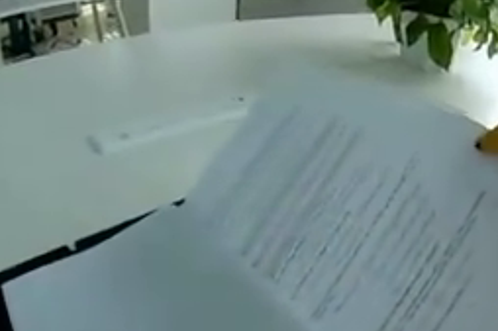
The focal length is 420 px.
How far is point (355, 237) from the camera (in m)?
0.281
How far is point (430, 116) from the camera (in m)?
0.280
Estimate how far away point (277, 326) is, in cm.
27.1
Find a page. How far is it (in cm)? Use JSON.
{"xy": [408, 245], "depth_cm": 25.9}
